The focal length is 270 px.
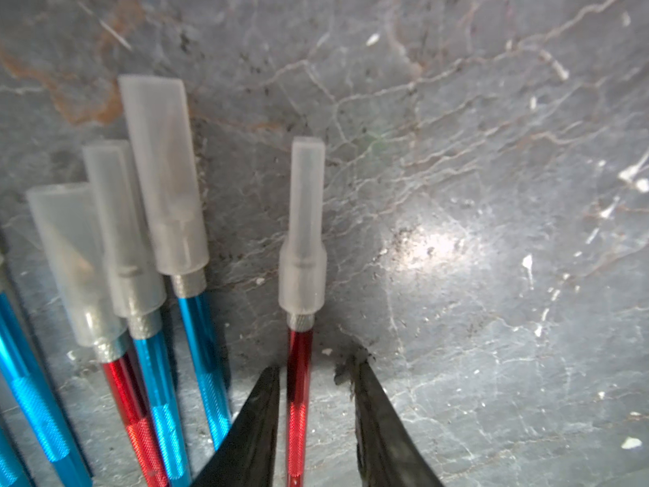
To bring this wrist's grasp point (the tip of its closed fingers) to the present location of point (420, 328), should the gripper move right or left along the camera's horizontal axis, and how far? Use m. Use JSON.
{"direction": "right", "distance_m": 0.034}

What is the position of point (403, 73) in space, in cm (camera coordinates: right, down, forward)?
(1.8, -3.6, 6.0)

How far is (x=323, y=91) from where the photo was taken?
6.1cm

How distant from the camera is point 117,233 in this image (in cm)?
6.4

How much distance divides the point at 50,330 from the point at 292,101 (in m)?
0.101

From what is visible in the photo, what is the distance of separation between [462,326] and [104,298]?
10.5 centimetres

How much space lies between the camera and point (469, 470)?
12.2 centimetres

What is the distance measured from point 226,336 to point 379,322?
5.0 cm

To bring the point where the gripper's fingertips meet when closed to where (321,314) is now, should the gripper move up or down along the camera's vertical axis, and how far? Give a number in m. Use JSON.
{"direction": "up", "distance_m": 0.026}

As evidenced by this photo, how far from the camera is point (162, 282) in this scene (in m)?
0.075

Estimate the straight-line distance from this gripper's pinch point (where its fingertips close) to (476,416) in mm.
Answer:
63

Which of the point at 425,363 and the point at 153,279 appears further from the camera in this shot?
the point at 425,363

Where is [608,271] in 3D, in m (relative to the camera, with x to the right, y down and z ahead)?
(0.084, 0.008, 0.083)

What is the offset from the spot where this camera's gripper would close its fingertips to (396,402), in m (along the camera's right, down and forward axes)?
(0.030, 0.008, 0.006)

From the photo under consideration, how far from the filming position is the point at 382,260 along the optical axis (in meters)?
0.079

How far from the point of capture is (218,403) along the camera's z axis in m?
0.092

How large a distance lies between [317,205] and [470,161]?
3.9cm

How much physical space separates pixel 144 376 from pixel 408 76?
108 millimetres

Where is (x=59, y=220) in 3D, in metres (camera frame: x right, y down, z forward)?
(-0.062, -0.005, 0.061)

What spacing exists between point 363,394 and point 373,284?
32mm

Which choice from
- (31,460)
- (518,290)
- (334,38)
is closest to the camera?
(334,38)

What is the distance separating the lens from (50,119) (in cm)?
6.1

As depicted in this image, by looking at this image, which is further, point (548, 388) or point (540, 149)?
point (548, 388)

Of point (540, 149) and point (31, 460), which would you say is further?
point (31, 460)

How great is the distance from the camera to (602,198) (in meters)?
0.074

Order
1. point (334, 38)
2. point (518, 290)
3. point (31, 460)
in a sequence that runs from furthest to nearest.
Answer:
point (31, 460)
point (518, 290)
point (334, 38)

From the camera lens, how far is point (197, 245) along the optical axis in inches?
2.61
